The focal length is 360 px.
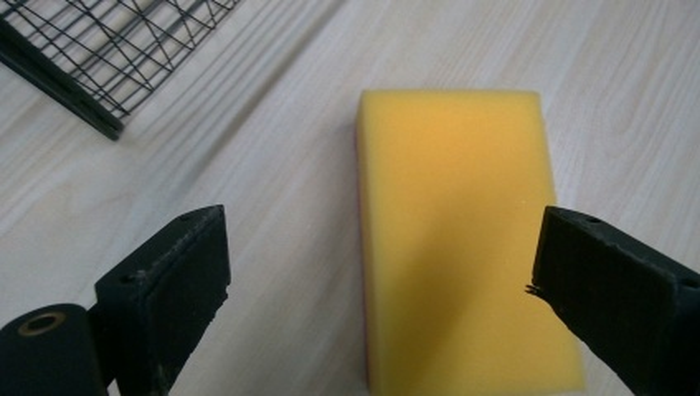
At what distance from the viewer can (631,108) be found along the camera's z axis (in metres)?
0.179

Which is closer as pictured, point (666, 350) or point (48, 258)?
point (666, 350)

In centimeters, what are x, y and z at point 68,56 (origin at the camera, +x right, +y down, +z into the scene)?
(-11.2, -5.6, 14.2)

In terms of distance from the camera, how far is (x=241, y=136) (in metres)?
0.151

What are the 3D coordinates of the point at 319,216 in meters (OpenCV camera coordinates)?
(-0.013, 0.008, 0.149)

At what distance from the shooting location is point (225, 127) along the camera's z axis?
151 millimetres

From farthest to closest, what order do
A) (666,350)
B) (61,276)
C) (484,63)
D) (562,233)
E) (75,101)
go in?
(484,63), (61,276), (75,101), (562,233), (666,350)

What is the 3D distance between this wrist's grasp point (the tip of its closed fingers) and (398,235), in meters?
0.011

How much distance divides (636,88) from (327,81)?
0.158 m

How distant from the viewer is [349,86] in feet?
0.532

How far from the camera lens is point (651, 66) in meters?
0.186

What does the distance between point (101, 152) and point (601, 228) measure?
0.169 meters

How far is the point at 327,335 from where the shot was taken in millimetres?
140

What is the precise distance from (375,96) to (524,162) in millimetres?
60

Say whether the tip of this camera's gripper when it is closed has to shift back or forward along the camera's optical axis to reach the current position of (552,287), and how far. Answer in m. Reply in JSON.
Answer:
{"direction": "back", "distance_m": 0.027}

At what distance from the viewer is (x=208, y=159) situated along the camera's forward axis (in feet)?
0.484

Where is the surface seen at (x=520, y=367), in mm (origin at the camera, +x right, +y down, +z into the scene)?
(56, 55, 116)

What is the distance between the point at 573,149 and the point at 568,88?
0.105 feet

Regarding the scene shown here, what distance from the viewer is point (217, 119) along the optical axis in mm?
151

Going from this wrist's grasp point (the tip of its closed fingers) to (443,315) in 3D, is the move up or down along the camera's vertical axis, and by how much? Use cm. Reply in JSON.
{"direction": "down", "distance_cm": 3.1}

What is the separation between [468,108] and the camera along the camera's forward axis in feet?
0.434

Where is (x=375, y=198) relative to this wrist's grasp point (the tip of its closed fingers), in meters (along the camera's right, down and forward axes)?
(-0.001, -0.007, 0.009)

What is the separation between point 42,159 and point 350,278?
13.0cm

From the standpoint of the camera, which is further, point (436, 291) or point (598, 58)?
point (598, 58)

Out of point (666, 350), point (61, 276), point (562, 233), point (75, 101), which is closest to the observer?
point (666, 350)

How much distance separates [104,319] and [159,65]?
12.8 centimetres

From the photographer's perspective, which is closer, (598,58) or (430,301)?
(430,301)
